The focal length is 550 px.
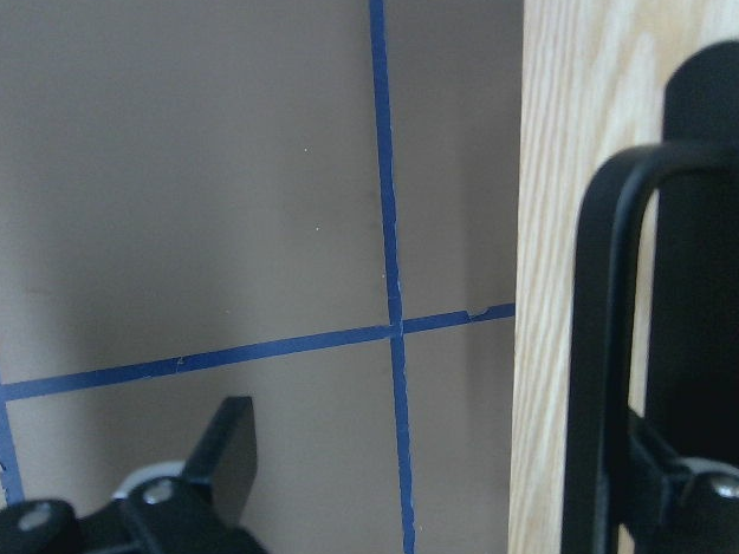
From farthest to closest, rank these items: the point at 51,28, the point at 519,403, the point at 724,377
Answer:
the point at 51,28
the point at 519,403
the point at 724,377

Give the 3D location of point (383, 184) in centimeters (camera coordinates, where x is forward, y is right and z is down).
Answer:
(36.0, 0.9, -6.0)

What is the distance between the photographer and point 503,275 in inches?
15.58

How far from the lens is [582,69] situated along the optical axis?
7.62 inches

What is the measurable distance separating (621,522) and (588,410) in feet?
0.083

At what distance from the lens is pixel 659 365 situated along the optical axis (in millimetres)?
161

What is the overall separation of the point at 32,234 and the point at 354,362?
20.4 cm

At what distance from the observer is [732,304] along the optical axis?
0.144 meters

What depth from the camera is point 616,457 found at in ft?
0.397

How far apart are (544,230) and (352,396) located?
20.5 centimetres

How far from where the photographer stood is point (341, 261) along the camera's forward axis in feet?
1.181

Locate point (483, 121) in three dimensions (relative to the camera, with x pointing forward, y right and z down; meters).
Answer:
(0.372, 0.077, -0.105)

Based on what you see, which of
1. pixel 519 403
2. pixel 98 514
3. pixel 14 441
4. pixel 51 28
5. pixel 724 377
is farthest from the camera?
pixel 14 441

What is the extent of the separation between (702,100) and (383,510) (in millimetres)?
342

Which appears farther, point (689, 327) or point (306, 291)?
point (306, 291)

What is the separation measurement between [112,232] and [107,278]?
0.088 feet

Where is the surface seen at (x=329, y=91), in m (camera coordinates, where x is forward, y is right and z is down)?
(0.340, -0.025, -0.114)

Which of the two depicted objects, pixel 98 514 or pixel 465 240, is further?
pixel 465 240

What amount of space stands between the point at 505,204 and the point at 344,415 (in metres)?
0.184

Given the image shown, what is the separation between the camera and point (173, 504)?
9.7 cm

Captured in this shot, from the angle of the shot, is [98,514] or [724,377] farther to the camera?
[724,377]

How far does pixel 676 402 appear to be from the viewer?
0.156m

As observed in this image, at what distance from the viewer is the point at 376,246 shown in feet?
1.198
